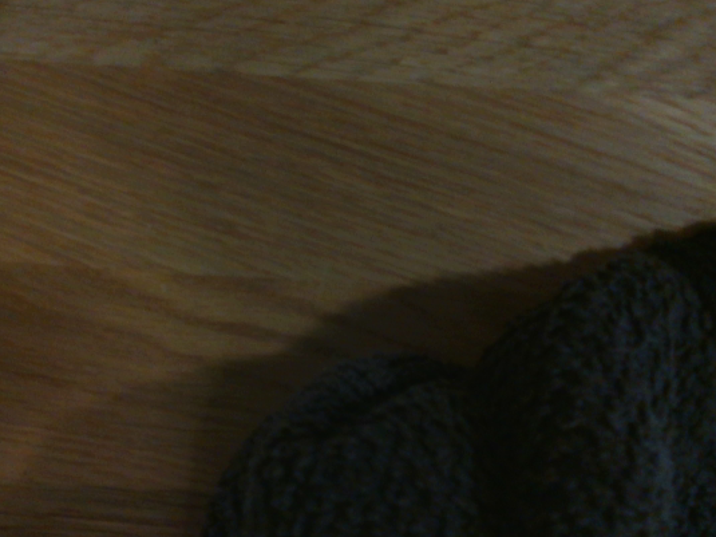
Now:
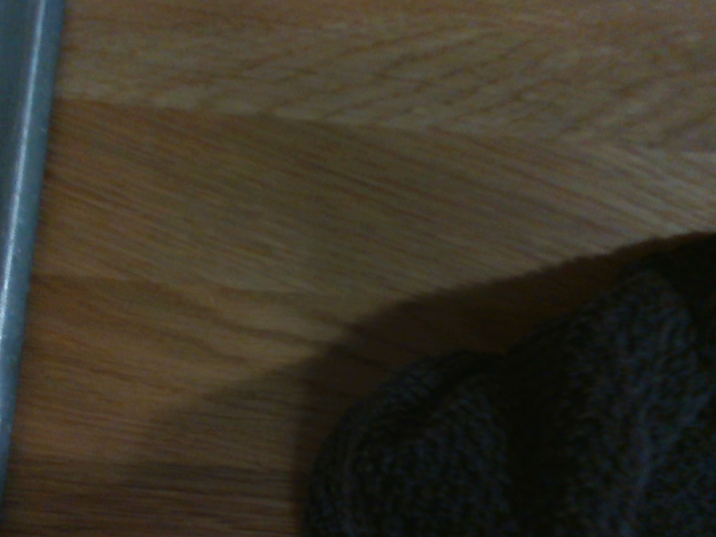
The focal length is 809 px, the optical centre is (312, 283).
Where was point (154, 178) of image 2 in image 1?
[95, 147]
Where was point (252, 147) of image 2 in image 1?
[210, 109]
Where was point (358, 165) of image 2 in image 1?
[335, 126]
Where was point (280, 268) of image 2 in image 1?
[244, 249]
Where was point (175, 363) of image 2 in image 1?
[119, 365]
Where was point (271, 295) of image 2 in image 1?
[233, 281]
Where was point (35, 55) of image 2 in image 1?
out of view
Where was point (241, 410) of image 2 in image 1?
[198, 421]
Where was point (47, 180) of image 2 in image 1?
out of view
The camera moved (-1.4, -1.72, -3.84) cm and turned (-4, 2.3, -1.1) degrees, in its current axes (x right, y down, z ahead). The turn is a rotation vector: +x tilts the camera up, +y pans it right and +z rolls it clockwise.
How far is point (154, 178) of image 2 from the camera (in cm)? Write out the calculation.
In image 1: (95, 147)
Lens distortion: small
With the camera's turn undone = (95, 147) rotated by (4, -2.3, 1.1) degrees = (60, 82)
Disparity in y = 82 − 178 = -96 px
Pixels from centre = 82 − 283 = -201 px
Depth = (focal length × move down − pixels from centre × move ahead) / disparity = (809 × (-1.72) − (-201) × (-3.84)) / (-96) = (-1391.48 − 771.84) / (-96) = -2163.32 / (-96) = 22.5 cm
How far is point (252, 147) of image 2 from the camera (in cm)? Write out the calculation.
In image 1: (210, 109)
Lens distortion: small
With the camera's turn undone = (210, 109) rotated by (4, -2.3, 1.1) degrees = (179, 45)
Disparity in y = 45 − 147 = -102 px
Pixels from centre = 45 − 283 = -238 px
Depth = (focal length × move down − pixels from centre × move ahead) / disparity = (809 × (-1.72) − (-238) × (-3.84)) / (-102) = (-1391.48 − 913.92) / (-102) = -2305.4 / (-102) = 22.6 cm
